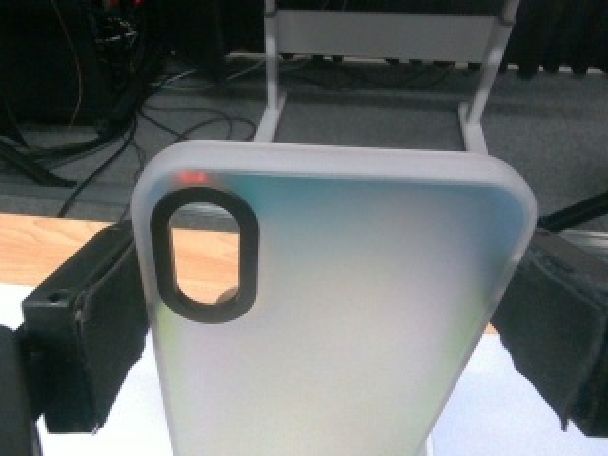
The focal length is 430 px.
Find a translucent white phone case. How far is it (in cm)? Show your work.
Location: (331, 317)
Edges: (146, 297), (500, 297)
Apparent size = 500 − 146 = 354 px
Actual size ≈ 6.6 cm
Depth = focal length × actual size ÷ apparent size = 430 × 6.6 ÷ 354 = 8.0 cm
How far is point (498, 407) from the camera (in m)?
0.274
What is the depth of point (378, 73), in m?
1.918
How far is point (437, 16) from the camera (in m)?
1.364
